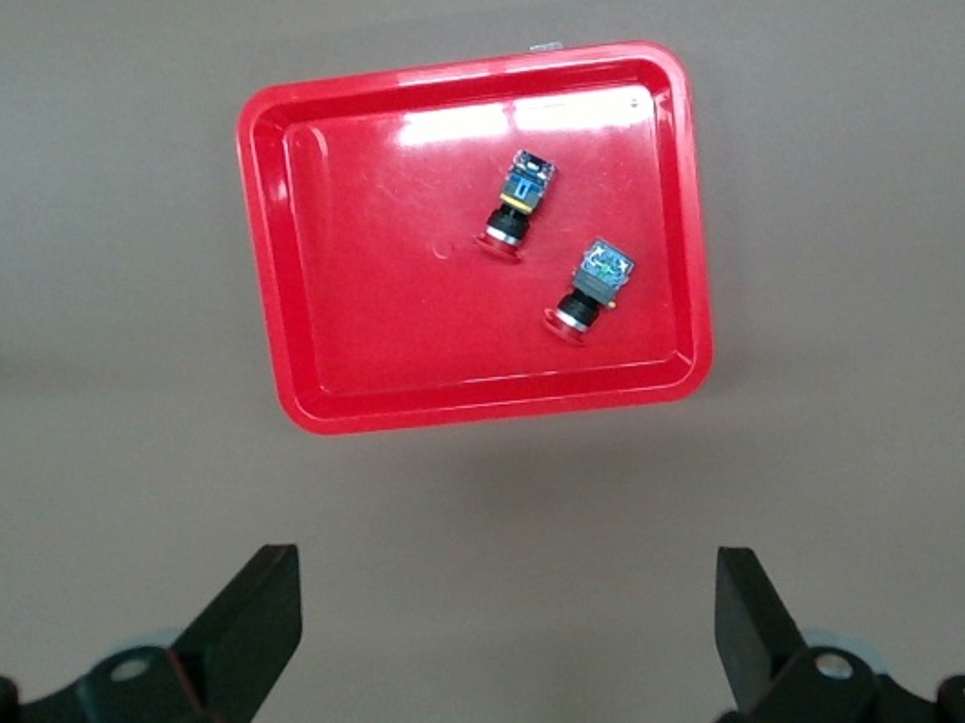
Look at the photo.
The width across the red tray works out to 33.3 cm.
